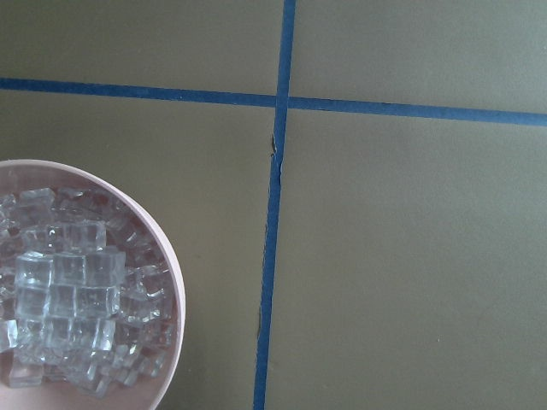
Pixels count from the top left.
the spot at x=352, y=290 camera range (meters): 0.346
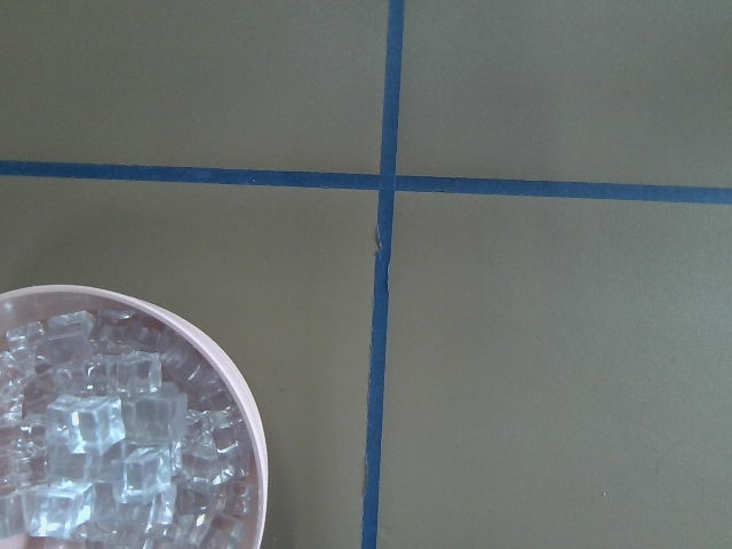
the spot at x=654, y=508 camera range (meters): 0.345
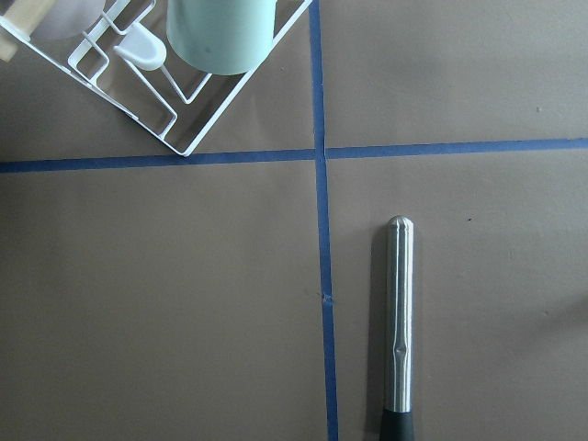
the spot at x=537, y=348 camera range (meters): 0.401
